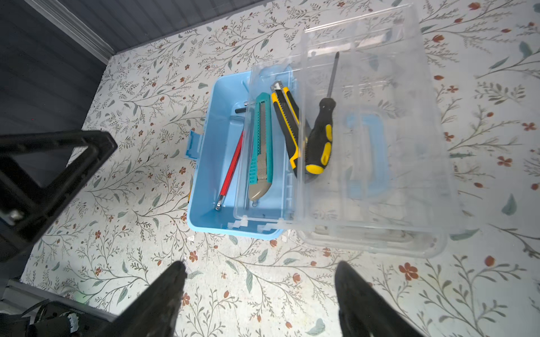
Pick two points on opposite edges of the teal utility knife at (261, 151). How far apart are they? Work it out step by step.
Actual span ≈ 15.5 cm
Opposite edges: (259, 197), (264, 92)
Span in the image = √((264 - 259)² + (197 - 92)²) = 105 px
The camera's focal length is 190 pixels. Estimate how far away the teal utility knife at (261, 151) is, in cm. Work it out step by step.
Distance = focal length × actual span / span in the image = 190 × 15.5 / 105 = 28.0 cm
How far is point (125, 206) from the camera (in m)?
0.44
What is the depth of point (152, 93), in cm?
54.8
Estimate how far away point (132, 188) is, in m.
0.45
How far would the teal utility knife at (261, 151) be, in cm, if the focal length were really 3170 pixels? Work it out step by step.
Distance = focal length × actual span / span in the image = 3170 × 15.5 / 105 = 468.0 cm
